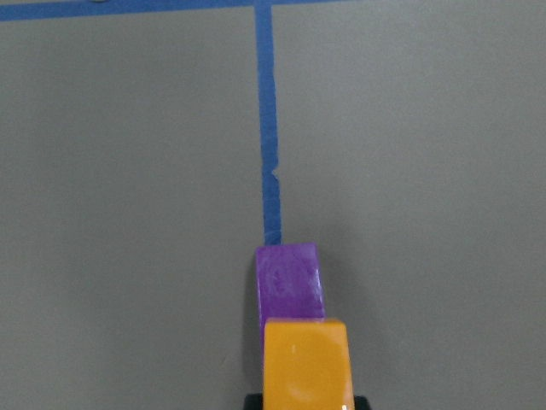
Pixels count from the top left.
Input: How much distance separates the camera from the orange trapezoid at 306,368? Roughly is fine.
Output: roughly 0.14 meters
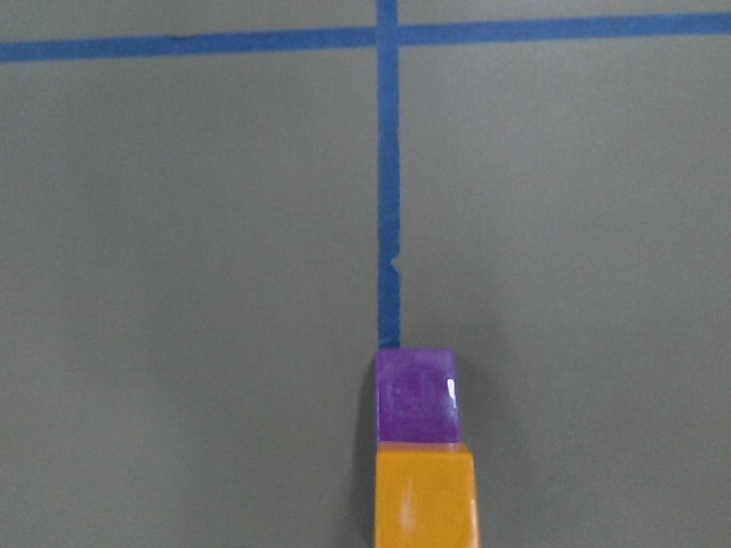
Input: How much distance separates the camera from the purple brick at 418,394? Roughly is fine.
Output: roughly 0.19 meters
